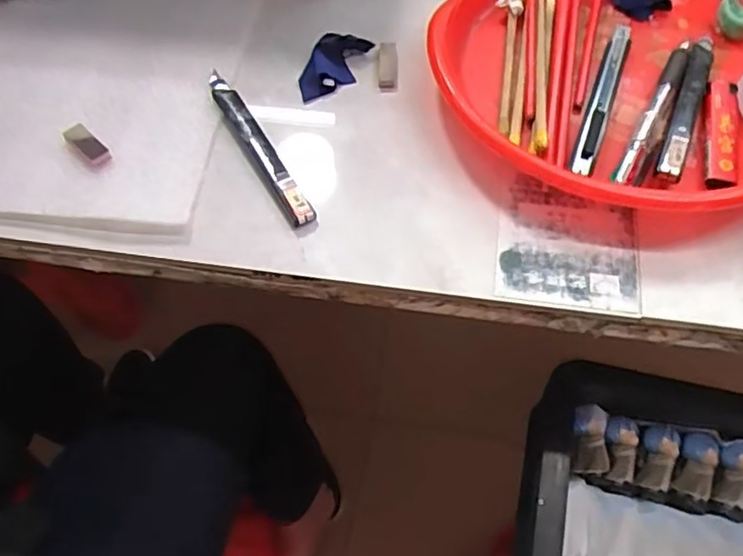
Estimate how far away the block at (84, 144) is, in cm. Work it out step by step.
Edge pixels: (69, 127), (105, 163)
Physical span across the view ≈ 3.3 cm
Span in the image = √((105 - 69)² + (163 - 127)²) = 51 px
Focal length ≈ 620 px
Distance = focal length × physical span / span in the image = 620 × 3.3 / 51 = 40.1 cm
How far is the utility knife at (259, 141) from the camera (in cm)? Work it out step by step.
Edge pixels: (210, 75), (306, 225)
Physical span across the view ≈ 11.4 cm
Span in the image = √((306 - 210)² + (225 - 75)²) = 178 px
Distance = focal length × physical span / span in the image = 620 × 11.4 / 178 = 39.7 cm
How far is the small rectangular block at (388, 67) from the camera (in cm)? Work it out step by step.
Edge pixels: (387, 42), (387, 92)
Physical span across the view ≈ 3.5 cm
Span in the image = 92 - 42 = 50 px
Distance = focal length × physical span / span in the image = 620 × 3.5 / 50 = 43.4 cm
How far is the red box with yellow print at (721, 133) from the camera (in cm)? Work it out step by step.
Edge pixels: (721, 79), (721, 187)
Physical span across the view ≈ 6.7 cm
Span in the image = 187 - 79 = 108 px
Distance = focal length × physical span / span in the image = 620 × 6.7 / 108 = 38.5 cm
